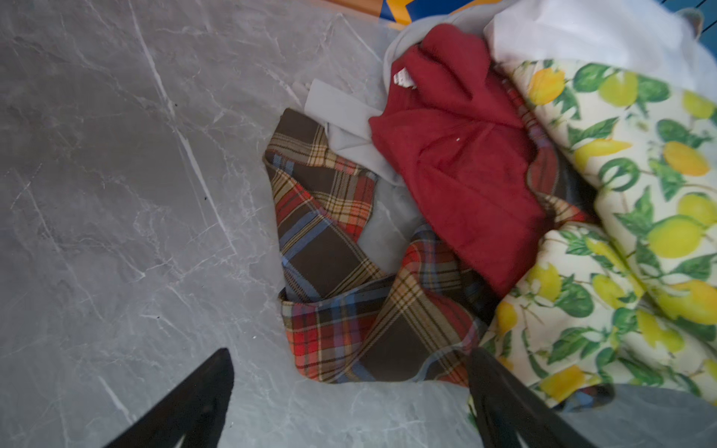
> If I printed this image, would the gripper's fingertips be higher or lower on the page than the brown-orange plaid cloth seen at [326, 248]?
lower
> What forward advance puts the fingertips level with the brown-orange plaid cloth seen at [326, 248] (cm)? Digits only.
11.6
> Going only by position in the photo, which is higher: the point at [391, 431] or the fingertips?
the fingertips
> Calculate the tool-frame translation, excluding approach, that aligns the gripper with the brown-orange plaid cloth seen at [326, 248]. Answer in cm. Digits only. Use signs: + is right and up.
[-1.8, -3.0]
